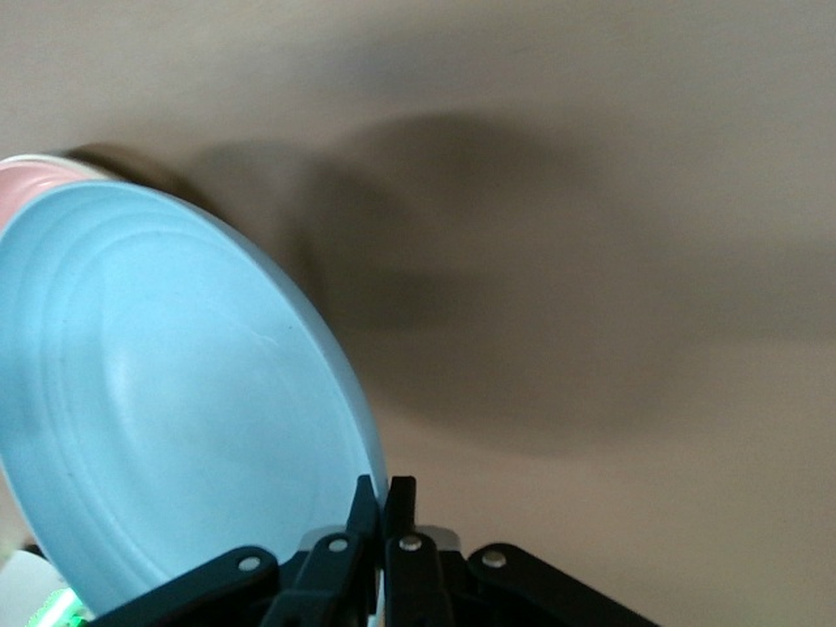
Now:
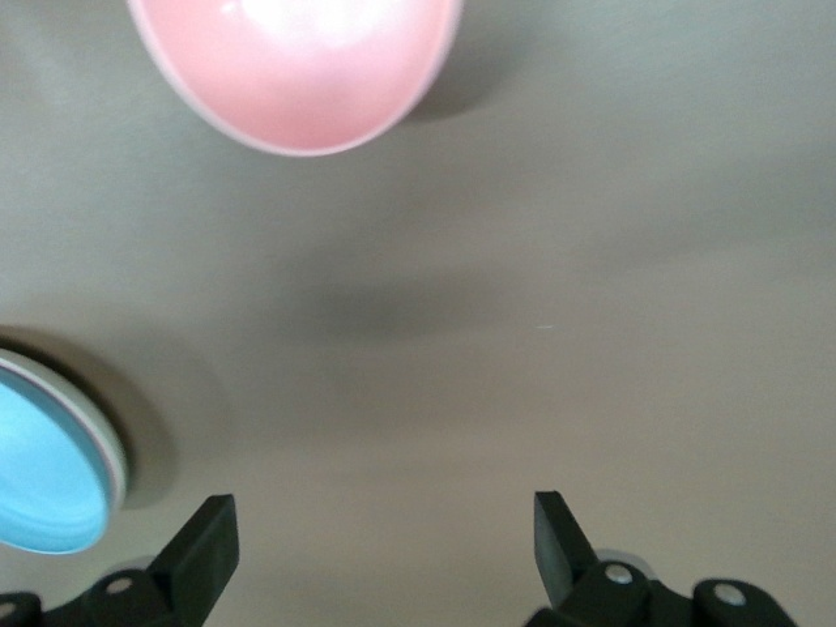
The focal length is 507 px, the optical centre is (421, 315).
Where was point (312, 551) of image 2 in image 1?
[446, 503]
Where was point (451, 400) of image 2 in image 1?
[746, 333]
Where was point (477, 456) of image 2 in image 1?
[748, 423]
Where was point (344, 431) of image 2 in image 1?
[549, 356]
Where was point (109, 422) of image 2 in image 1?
hidden
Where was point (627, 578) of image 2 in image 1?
on the gripper
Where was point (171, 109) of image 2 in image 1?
out of view
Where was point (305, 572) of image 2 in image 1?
[427, 524]
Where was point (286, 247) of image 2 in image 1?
[561, 38]
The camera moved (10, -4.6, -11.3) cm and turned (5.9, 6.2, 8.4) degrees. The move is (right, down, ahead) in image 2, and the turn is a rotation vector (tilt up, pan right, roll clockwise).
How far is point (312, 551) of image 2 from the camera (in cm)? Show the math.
Same point in image 1: (446, 503)
Lens distortion: small
With the camera's turn undone = (446, 503) rotated by (-5.9, -6.2, -8.4) degrees = (423, 562)
Disparity in x = 423 - 312 = 111 px
Pixels from centre = 423 - 421 = 2 px
Depth = (focal length * move right - pixels from centre * move ahead) / disparity = (507 * 10 - 2 * (-11.3)) / 111 = (5070 - (-22.6)) / 111 = 5092.6 / 111 = 45.9 cm
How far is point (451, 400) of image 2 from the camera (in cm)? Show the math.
Same point in image 1: (746, 333)
Lens distortion: small
With the camera's turn undone = (746, 333) rotated by (-5.9, -6.2, -8.4) degrees = (678, 341)
Disparity in x = 678 - 451 = 227 px
Pixels from centre = 678 - 421 = 257 px
Depth = (focal length * move right - pixels from centre * move ahead) / disparity = (507 * 10 - 257 * (-11.3)) / 227 = (5070 - (-2904.1)) / 227 = 7974.1 / 227 = 35.1 cm
